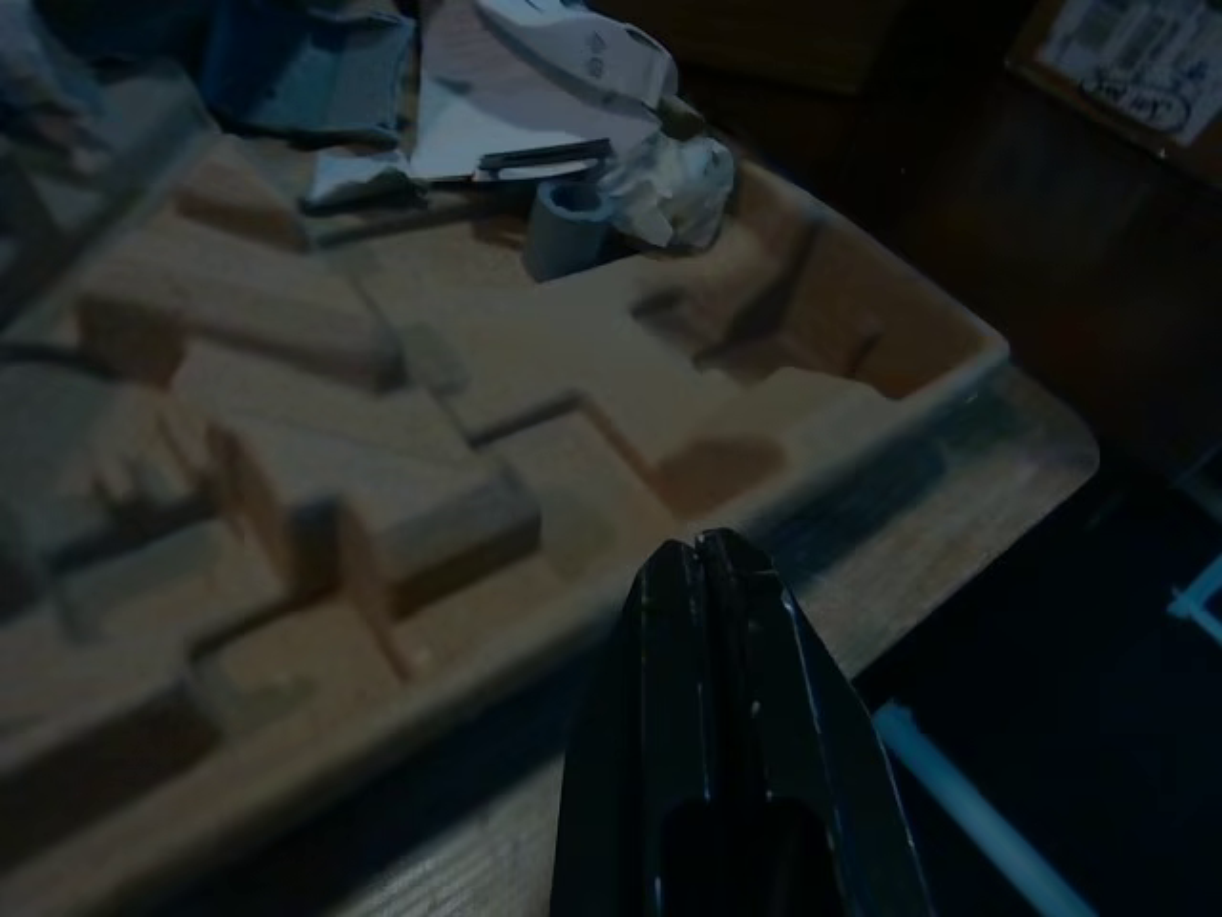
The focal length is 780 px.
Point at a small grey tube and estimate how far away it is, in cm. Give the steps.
Pixel: (568, 228)
Edge pixels: (560, 276), (576, 182)
Apparent span = √((576 − 560)² + (276 − 182)²) = 95 px
Actual span ≈ 3.4 cm
Distance = focal length × actual span ÷ apparent span = 780 × 3.4 ÷ 95 = 27.9 cm
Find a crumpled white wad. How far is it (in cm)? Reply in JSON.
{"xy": [669, 182], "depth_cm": 27.6}
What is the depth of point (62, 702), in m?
0.14
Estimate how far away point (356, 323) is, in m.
0.20
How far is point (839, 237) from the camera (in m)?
0.27
